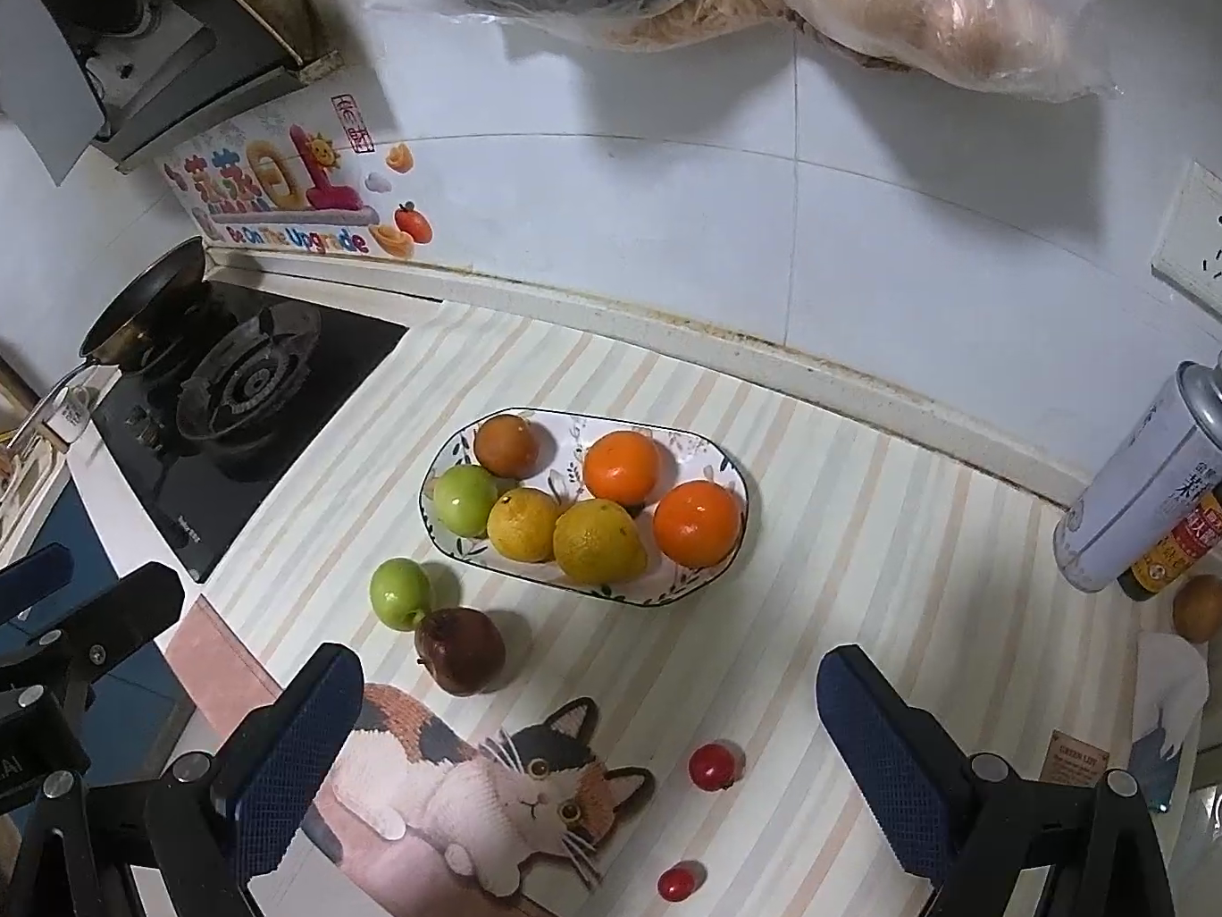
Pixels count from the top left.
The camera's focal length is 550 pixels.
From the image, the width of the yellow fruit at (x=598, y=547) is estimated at 2.3 inches.
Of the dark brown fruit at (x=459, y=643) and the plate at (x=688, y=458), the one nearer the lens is the dark brown fruit.
